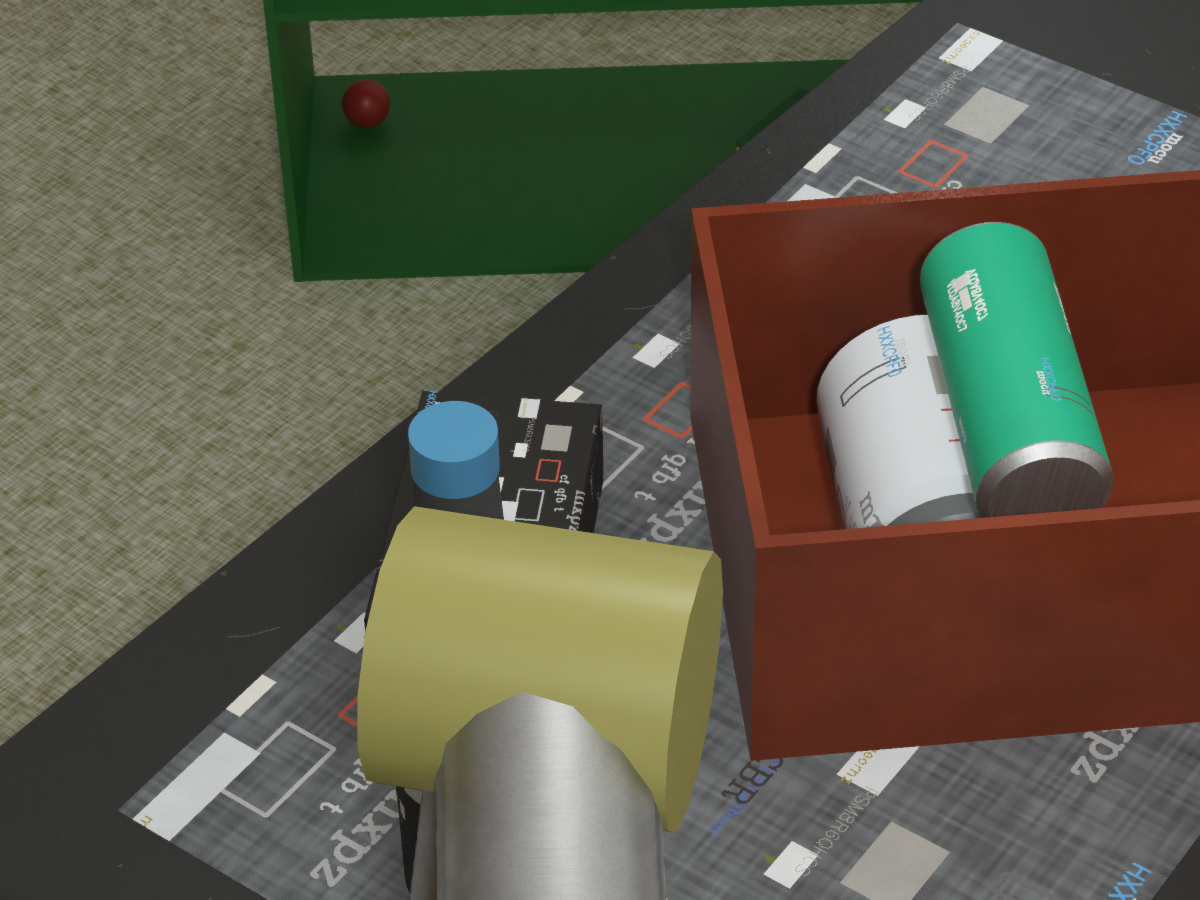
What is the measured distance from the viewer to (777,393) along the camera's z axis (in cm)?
138.3

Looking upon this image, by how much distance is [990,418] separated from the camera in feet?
3.958

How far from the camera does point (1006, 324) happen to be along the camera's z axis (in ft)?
4.045

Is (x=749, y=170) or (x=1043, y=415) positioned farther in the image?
(x=749, y=170)

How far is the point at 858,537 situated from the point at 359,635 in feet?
0.788

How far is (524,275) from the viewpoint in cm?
267.4

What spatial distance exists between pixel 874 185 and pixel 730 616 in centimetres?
30.9

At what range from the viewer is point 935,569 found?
1.187 metres

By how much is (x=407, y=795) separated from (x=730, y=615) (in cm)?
18.8

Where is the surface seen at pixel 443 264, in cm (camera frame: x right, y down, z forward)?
(-13.3, -15.7, 267.3)

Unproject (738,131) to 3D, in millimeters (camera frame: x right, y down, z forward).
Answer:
(123, -282, 2799)

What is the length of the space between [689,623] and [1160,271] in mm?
545

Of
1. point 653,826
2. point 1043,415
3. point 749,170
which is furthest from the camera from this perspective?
point 749,170

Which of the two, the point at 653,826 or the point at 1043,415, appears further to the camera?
the point at 1043,415

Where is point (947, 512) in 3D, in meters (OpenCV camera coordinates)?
(0.136, 0.024, 1.234)

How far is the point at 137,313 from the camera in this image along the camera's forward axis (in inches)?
104.20

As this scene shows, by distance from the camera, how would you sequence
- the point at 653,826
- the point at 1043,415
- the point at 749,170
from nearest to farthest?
the point at 653,826, the point at 1043,415, the point at 749,170

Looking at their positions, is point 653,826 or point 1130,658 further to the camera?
point 1130,658

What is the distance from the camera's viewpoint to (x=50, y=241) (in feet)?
8.914

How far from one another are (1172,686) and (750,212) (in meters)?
0.260

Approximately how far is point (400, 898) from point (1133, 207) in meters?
0.425

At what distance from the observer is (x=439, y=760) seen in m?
0.884

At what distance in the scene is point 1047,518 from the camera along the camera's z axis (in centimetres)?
117.8
